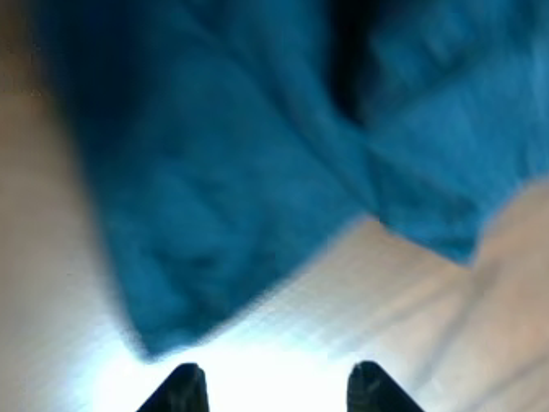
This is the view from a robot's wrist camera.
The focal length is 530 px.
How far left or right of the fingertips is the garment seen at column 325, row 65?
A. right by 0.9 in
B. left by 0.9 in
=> A
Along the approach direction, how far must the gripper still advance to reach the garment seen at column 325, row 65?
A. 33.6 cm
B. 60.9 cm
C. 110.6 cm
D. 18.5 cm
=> D
